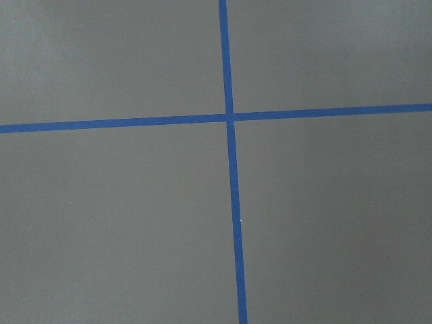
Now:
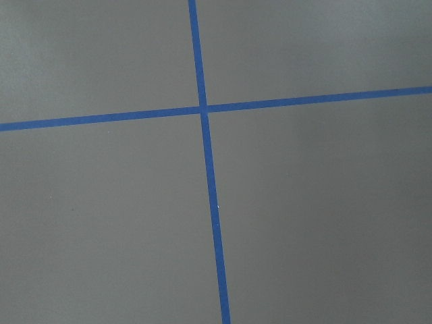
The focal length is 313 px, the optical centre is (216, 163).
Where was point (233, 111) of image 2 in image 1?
[261, 120]
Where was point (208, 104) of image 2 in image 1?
[234, 112]
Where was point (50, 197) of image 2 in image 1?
[69, 202]
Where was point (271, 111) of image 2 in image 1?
[301, 121]
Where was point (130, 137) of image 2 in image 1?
[153, 143]
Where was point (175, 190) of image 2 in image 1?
[197, 201]
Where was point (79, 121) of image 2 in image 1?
[101, 124]
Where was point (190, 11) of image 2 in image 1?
[220, 10]
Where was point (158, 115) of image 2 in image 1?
[182, 121]
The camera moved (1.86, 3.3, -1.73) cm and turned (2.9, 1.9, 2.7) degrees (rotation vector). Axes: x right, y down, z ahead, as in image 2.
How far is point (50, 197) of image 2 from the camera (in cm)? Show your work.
Match in image 1: (69, 202)
Lens distortion: small
With the camera's turn undone = (69, 202) rotated by (-2.9, -1.9, -2.7) degrees = (57, 226)
Parallax in y = 226 - 197 = 29 px
Pixels from centre = 226 - 163 = 63 px
Depth = (focal length * move down - pixels from centre * move ahead) / parallax = (313 * 3.3 - 63 * (-1.73)) / 29 = (1032.9 - (-108.99)) / 29 = 1141.89 / 29 = 39.4 cm
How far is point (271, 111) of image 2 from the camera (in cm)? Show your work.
Match in image 1: (301, 121)
Lens distortion: small
With the camera's turn undone = (301, 121) rotated by (-2.9, -1.9, -2.7) degrees = (288, 134)
Parallax in y = 134 - 111 = 23 px
Pixels from centre = 134 - 163 = -29 px
Depth = (focal length * move down - pixels from centre * move ahead) / parallax = (313 * 3.3 - (-29) * (-1.73)) / 23 = (1032.9 - 50.17) / 23 = 982.73 / 23 = 42.7 cm
